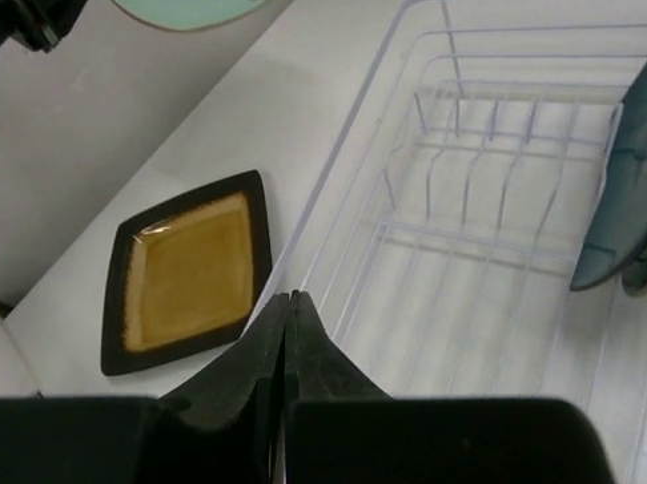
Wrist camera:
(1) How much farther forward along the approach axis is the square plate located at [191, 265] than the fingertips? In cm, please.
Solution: 25.5 cm
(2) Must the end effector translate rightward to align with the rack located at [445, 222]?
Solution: Yes
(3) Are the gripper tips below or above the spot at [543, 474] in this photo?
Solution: Above
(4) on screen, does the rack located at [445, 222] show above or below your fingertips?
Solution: Above
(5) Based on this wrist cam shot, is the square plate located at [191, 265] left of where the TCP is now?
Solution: Yes
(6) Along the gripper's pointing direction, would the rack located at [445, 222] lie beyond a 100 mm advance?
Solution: Yes
